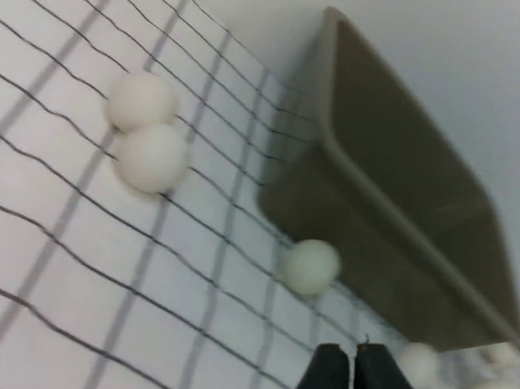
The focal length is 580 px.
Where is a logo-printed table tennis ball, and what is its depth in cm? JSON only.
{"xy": [144, 98], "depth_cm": 36.4}
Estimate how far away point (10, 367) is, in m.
0.233
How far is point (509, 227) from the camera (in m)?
0.677
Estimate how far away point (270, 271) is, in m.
0.389
